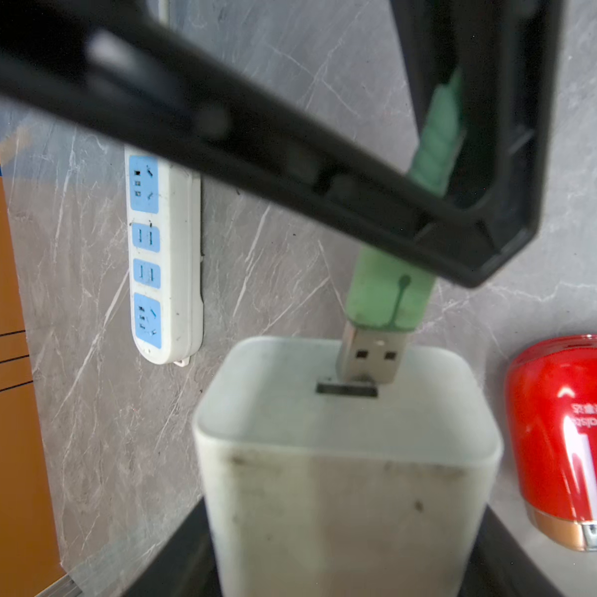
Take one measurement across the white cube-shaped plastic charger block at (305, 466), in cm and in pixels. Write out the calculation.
Real size ≈ 4.9 cm
Edge pixels: (199, 466), (498, 466)
Size in the image = 498 - 199 = 299 px
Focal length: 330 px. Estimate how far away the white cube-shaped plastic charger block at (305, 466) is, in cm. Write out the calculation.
Depth = focal length × real size / size in the image = 330 × 4.9 / 299 = 5.4 cm
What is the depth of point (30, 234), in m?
0.406
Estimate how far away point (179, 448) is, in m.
0.299
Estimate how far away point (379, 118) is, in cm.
16.4
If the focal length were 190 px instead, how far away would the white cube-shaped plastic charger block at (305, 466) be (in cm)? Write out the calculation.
Depth = focal length × real size / size in the image = 190 × 4.9 / 299 = 3.1 cm
